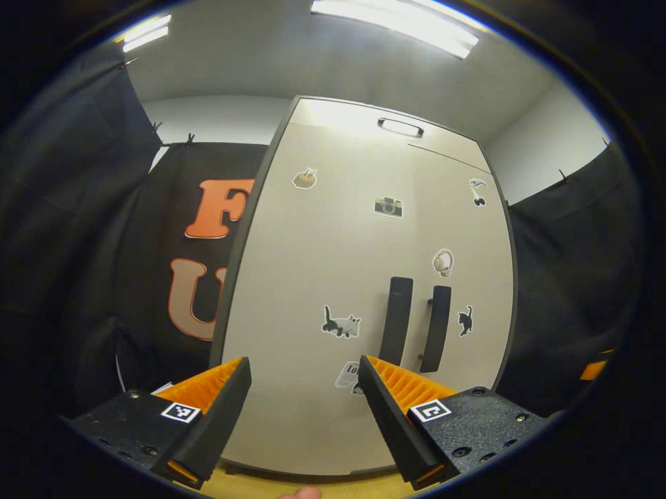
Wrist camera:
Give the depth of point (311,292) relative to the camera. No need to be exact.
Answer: 29 cm.
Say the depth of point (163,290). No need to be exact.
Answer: 65 cm.
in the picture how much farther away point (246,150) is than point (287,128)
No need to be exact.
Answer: 46 cm.
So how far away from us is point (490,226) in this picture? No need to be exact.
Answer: 37 cm.
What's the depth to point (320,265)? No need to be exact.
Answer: 30 cm.
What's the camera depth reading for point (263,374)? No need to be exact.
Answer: 24 cm.
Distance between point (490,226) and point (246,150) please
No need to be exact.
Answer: 98 cm.
